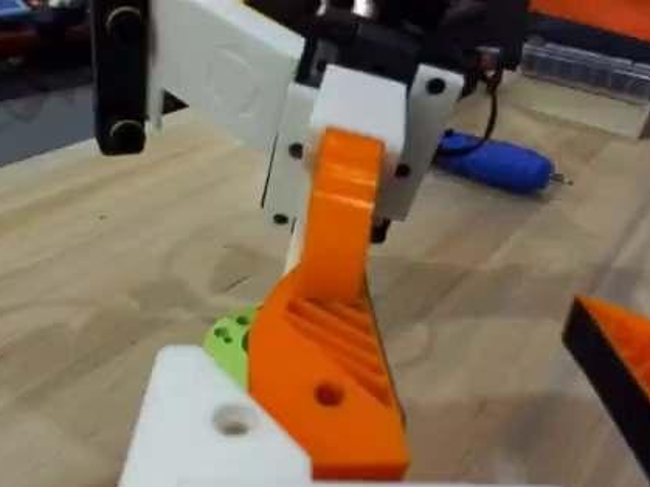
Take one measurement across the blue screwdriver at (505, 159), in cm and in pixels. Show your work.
Actual size ~ 4.8 cm
Opposite edges: (497, 188), (511, 144)
Apparent size = sqrt((511 - 497)**2 + (188 - 144)**2) = 46 px
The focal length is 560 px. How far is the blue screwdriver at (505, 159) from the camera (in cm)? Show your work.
Depth = focal length * actual size / apparent size = 560 * 4.8 / 46 = 58.4 cm
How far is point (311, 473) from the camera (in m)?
0.101
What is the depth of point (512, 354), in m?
0.417
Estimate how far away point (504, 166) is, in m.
0.596
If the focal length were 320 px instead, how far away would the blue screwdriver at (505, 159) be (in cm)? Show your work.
Depth = focal length * actual size / apparent size = 320 * 4.8 / 46 = 33.4 cm
